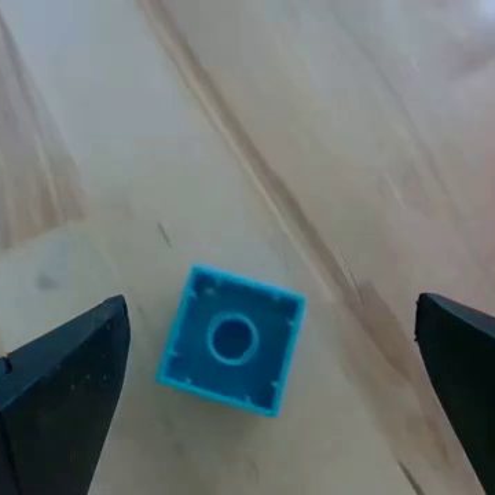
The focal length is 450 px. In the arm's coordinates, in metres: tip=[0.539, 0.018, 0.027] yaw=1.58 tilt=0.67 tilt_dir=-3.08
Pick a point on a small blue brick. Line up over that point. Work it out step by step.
Small blue brick: at (231, 341)
Spot straight below the gripper: (282, 328)
Error right in the image ~ -0.013 m
Error up in the image ~ -0.004 m
Image right, in the arm's axes = (cos(yaw), sin(yaw)) = (cos(1.58), sin(1.58)) = (-0.009, 1.000)
Image up, in the arm's axes = (-sin(yaw), cos(yaw)) = (-1.000, -0.009)
Move = error right * image right + error up * image up = -0.013 * (-0.009, 1.000) + (-0.004) * (-1.000, -0.009) = (0.004, -0.013) m
Goal = tip + move = (0.539, 0.018) + (0.004, -0.013) = (0.543, 0.005) m
Length of the move = sqrt(0.004**2 + (-0.013)**2) = 0.014 m
Lined up to begin with (within 0.02 m)? 0.014 < 0.02, so yes
